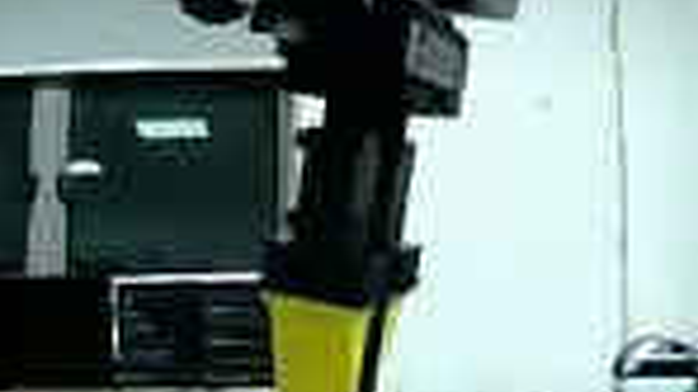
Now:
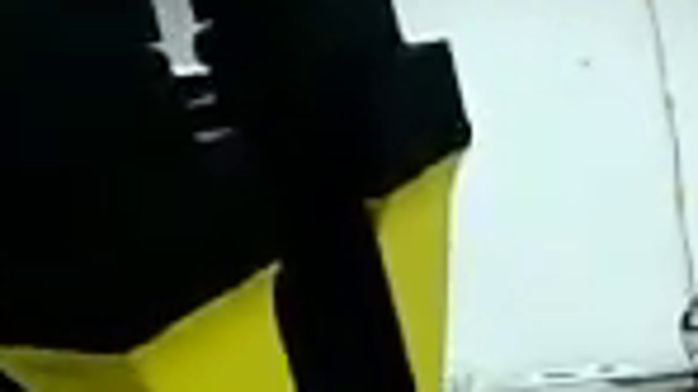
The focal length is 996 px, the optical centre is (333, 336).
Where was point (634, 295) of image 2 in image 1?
[568, 335]
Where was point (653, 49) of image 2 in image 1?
[613, 95]
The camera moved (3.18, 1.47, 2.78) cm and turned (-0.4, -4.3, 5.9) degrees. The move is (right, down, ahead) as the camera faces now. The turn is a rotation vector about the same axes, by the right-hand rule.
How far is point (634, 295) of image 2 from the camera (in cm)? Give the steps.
Match in image 1: (568, 335)
Lens distortion: too large to triangulate
Estimated depth ≈ 299.9 cm
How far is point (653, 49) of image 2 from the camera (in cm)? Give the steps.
Match in image 1: (613, 95)
Lens distortion: too large to triangulate
Estimated depth ≈ 305.0 cm
